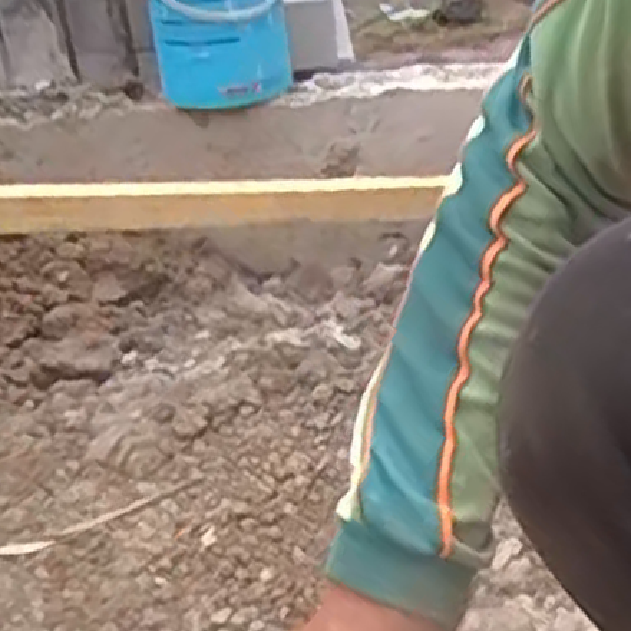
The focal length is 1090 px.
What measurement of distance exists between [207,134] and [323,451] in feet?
2.063

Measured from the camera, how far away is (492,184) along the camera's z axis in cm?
49.7

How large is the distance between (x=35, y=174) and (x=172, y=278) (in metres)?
0.247

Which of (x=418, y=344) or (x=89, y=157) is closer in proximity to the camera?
(x=418, y=344)

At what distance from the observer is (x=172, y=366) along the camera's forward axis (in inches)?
48.23

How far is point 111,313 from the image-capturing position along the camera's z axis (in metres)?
1.305

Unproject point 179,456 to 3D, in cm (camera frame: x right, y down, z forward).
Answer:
(-12.3, 12.9, 99.8)

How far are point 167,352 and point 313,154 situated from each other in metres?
0.375

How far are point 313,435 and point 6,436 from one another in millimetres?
304

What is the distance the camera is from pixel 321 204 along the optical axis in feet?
3.409

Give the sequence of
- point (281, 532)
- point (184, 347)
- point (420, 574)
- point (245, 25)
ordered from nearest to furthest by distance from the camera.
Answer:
point (420, 574), point (281, 532), point (184, 347), point (245, 25)

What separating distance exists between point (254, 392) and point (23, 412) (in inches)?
9.68

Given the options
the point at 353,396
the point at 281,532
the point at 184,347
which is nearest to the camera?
the point at 281,532

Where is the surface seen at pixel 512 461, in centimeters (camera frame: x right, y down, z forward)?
(6.5, 4.8, 35.7)

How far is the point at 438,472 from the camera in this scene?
47.8 cm

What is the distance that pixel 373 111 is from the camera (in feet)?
4.768

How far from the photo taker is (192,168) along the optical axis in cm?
145.7

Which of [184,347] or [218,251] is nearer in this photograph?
[184,347]

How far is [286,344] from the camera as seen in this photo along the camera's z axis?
1.157m

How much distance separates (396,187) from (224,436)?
0.285 meters

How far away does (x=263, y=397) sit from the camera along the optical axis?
1047mm

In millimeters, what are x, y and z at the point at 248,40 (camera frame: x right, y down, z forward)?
(-85, -350, 1402)
